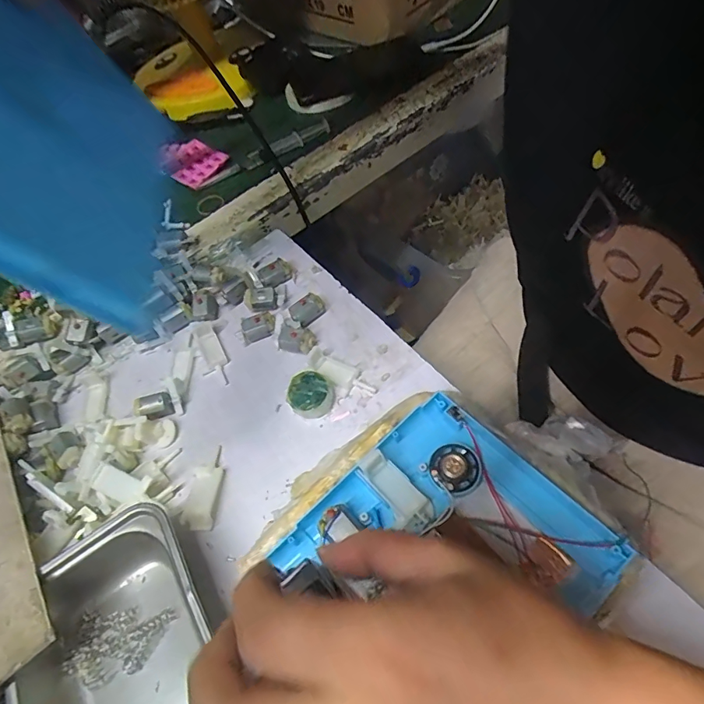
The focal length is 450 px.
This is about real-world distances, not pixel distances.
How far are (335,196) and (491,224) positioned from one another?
672 mm

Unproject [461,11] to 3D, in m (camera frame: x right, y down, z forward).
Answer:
(0.148, -0.461, 0.612)

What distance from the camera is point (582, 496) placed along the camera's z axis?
9.86 inches

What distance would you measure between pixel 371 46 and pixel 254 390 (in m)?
0.513

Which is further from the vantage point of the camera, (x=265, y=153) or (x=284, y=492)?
(x=265, y=153)

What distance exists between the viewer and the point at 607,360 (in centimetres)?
33.8

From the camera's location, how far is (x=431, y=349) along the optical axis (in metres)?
0.420

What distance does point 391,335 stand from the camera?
14.48 inches

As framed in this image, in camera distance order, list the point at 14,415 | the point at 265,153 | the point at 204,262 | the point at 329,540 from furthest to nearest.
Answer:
the point at 265,153 → the point at 204,262 → the point at 14,415 → the point at 329,540

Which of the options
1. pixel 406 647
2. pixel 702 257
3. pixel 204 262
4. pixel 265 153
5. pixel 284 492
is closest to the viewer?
pixel 406 647

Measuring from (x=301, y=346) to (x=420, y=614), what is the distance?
0.793 feet

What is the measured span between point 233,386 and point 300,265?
13.2cm

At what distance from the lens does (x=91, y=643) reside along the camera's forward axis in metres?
0.277

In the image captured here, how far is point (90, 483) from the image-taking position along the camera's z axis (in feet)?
1.024

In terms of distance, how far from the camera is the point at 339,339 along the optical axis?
37.6cm

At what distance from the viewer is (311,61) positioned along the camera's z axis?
0.601 meters

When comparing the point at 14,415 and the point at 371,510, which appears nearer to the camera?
the point at 371,510

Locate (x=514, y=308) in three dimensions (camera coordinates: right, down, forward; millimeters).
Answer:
(142, -38, 397)

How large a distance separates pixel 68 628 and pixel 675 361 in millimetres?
376

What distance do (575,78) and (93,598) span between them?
1.507 feet

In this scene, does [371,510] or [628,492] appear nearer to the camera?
[371,510]

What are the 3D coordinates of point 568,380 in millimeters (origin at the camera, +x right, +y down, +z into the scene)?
(168, 22, 351)

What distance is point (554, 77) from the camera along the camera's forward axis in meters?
0.300
